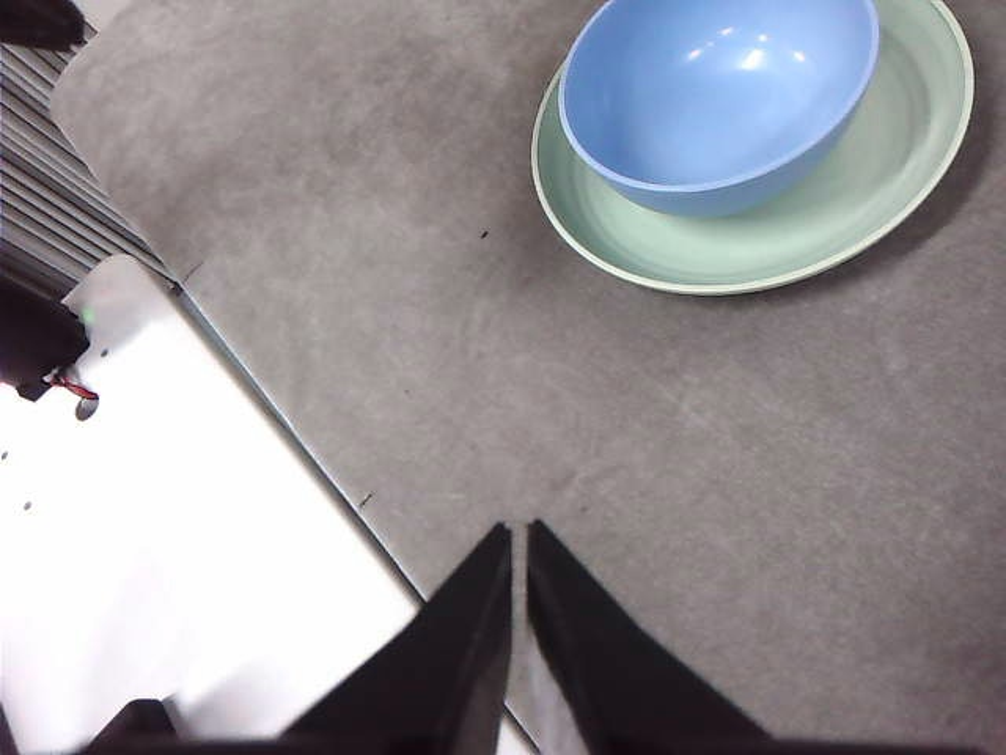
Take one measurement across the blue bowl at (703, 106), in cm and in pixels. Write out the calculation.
Actual size: about 12.6 cm
Edges: (560, 107), (854, 107)
Apparent size = 854 - 560 = 294 px
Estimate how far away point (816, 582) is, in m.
0.272
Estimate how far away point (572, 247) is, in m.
0.344
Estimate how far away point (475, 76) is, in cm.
44.6
